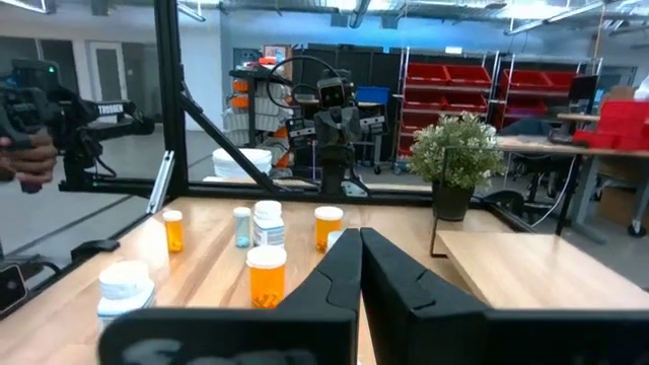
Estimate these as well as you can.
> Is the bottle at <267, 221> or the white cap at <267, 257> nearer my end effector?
That's the white cap.
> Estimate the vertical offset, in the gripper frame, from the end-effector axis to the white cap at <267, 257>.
The gripper should go 6.1 inches down.
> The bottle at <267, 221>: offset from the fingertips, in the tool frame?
Move the gripper 3.8 inches left, 6.5 inches down and 13.2 inches forward.
